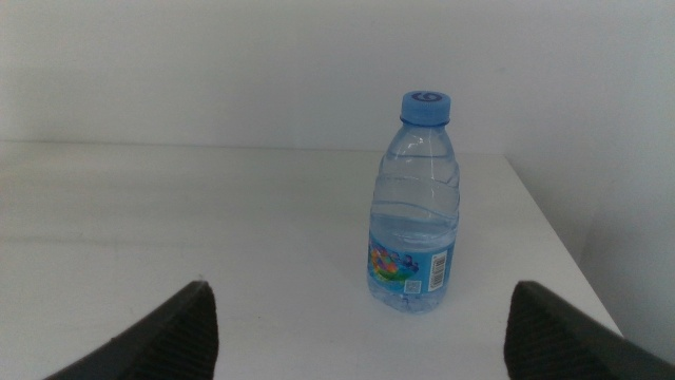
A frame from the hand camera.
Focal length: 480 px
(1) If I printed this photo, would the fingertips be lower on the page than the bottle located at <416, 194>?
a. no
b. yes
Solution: b. yes
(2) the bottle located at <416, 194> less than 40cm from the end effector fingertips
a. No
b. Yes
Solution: b. Yes
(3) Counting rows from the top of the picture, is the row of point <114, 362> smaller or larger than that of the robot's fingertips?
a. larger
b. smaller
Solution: a. larger
